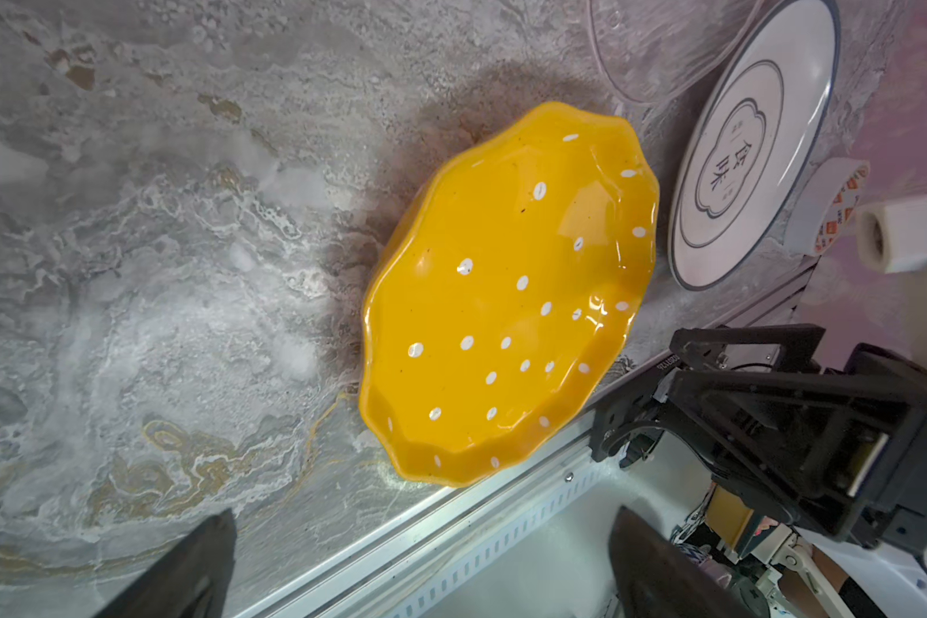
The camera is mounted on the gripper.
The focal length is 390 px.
Which side, right or left, should the arm veer to deliberately nudge the white blue-rimmed plate located at (x=758, y=125)?
right
If the white blue-rimmed plate located at (x=758, y=125) is the target, which direction of camera turn would correct the aim, right or left?
right
